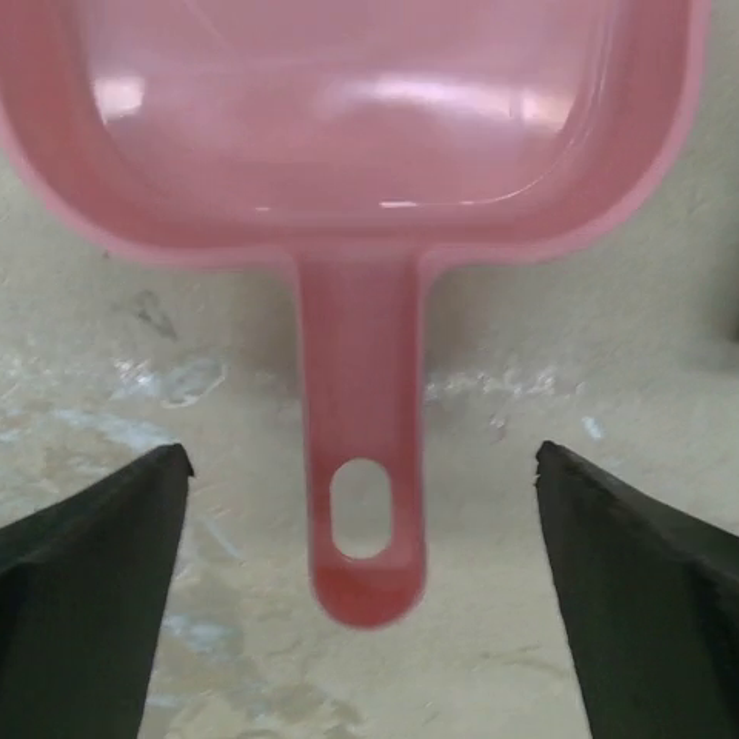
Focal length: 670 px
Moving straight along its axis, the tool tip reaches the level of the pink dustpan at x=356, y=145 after 6.7 centimeters.
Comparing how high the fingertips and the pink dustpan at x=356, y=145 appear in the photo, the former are lower.
